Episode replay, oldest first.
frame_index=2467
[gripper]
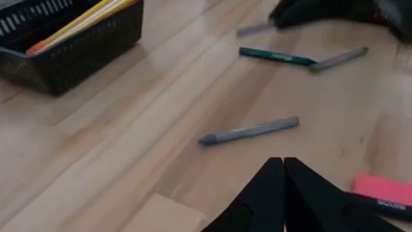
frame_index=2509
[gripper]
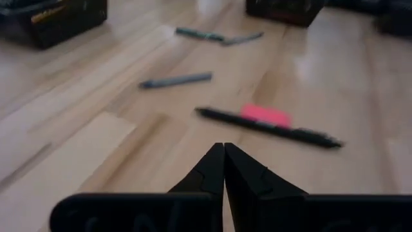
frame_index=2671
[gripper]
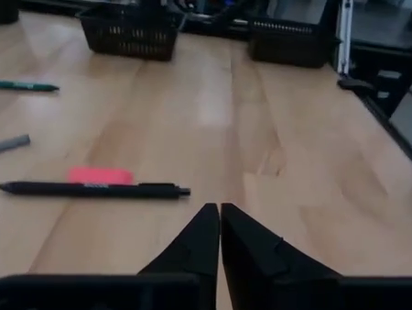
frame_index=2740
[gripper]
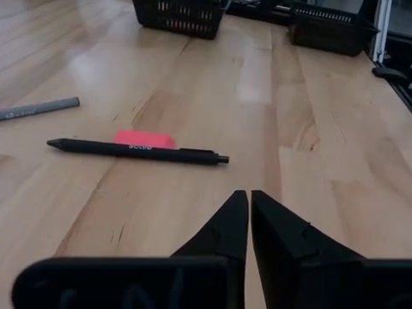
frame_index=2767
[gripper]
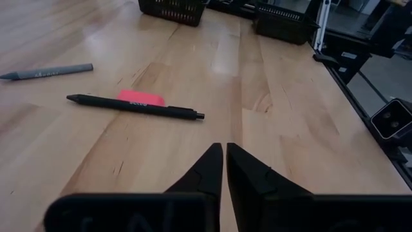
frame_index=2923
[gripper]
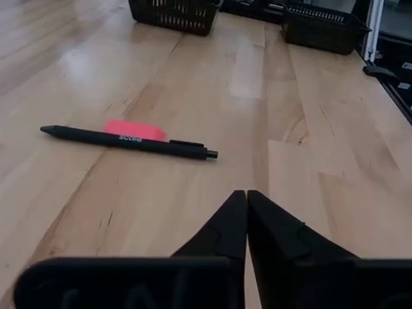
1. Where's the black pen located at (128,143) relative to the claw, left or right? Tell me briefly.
Easy: left.
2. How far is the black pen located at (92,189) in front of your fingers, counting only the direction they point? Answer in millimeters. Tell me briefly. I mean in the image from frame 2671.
113 mm along the approach axis.
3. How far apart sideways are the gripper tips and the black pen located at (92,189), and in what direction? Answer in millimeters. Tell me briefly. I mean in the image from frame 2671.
That's 90 mm to the left.
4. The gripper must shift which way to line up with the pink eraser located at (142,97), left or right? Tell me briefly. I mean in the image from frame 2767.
Left!
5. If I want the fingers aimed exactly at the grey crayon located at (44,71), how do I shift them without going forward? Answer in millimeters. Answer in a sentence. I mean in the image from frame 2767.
The offset is 200 mm to the left and 24 mm up.
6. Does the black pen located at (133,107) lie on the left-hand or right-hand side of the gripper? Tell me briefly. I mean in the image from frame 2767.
That's left.
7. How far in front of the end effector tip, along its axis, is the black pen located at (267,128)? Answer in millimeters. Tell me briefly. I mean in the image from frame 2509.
About 93 mm.
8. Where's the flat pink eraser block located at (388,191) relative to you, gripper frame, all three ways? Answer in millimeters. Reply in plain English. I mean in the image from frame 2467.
83 mm to the right, 74 mm down and 110 mm forward from the fingertips.
